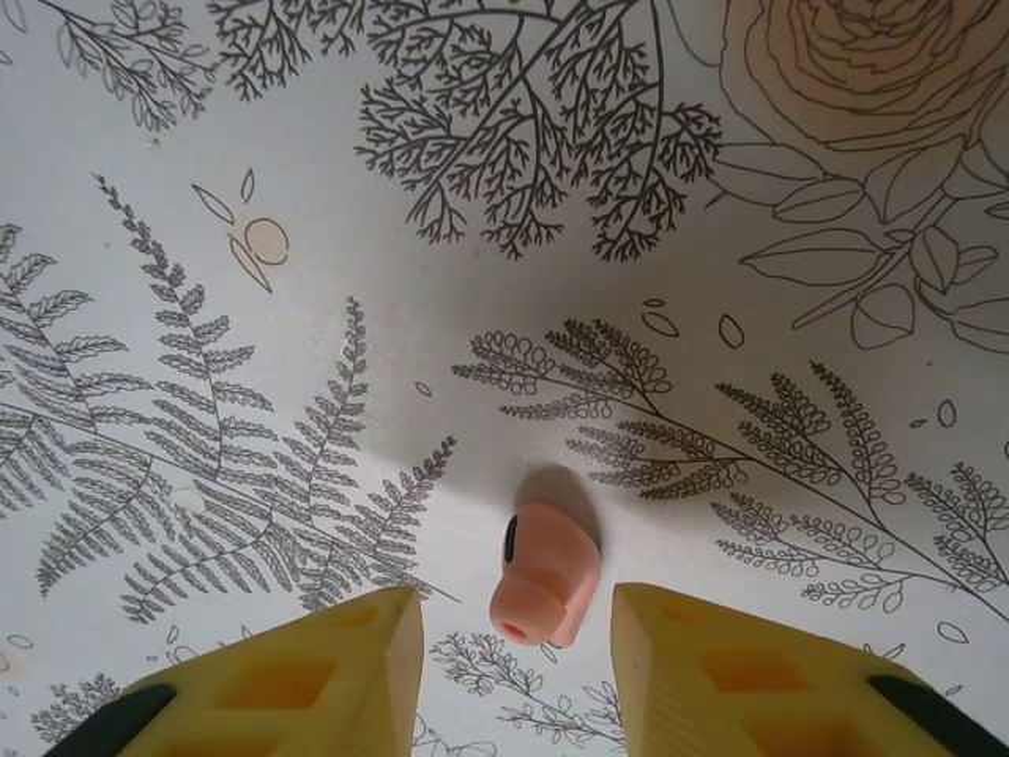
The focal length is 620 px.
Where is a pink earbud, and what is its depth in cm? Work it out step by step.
Pixel: (552, 563)
Opposite edges: (532, 644), (562, 512)
Apparent size = √((562 - 532)² + (644 - 512)²) = 135 px
Actual size ≈ 2.2 cm
Depth = focal length × actual size / apparent size = 620 × 2.2 / 135 = 10.1 cm
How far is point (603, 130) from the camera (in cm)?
8.2
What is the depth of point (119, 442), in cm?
11.8
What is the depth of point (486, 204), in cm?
8.8
